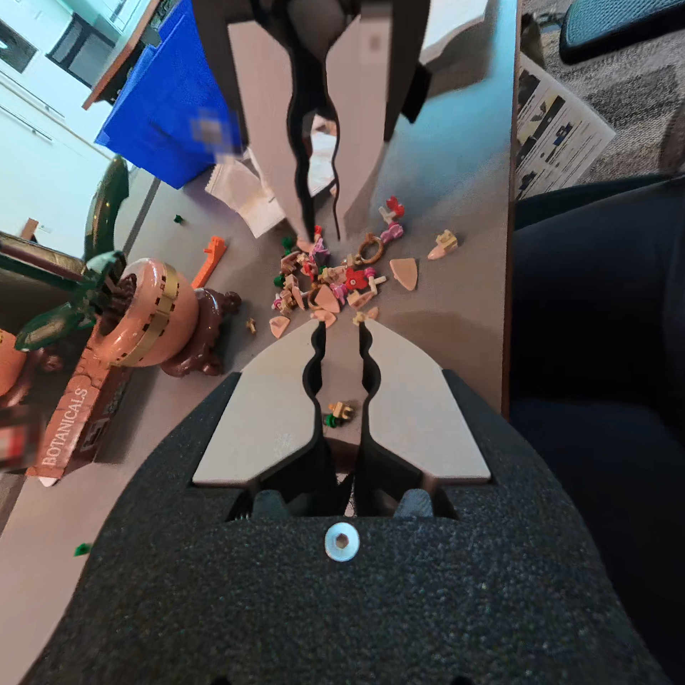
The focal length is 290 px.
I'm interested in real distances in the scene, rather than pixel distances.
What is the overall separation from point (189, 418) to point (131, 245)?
56.0cm

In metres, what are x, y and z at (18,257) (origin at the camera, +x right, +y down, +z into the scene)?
(-0.179, -0.047, 0.159)

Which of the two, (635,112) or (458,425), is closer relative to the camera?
(458,425)

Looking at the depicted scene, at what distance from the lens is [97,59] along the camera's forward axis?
2.192m

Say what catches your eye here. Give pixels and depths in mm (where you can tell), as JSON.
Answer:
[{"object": "blue bin", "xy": [167, 92], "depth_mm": 308}, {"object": "grey table", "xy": [445, 333], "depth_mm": 143}, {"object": "printed sheet", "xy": [548, 130], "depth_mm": 551}, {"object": "brown ring", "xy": [370, 249]}, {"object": "orange brick separator", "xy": [213, 259], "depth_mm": 295}]

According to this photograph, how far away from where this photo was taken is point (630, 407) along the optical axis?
0.651 ft

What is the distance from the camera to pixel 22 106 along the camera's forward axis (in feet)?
10.819

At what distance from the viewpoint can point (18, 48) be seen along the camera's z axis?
10.700 ft

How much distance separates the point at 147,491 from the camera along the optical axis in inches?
2.42

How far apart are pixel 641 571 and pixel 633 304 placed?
0.164m

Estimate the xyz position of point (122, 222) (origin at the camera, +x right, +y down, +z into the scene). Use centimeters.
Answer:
(-44.3, -24.1, 57.9)

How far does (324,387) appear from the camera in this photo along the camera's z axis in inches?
6.78

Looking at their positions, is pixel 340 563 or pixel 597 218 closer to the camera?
pixel 340 563

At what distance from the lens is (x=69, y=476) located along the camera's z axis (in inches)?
12.57

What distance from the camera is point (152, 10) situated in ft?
5.322

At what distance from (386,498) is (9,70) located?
18.911 ft

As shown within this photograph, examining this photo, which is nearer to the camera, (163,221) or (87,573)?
(87,573)

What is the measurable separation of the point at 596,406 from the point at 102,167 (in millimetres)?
5614
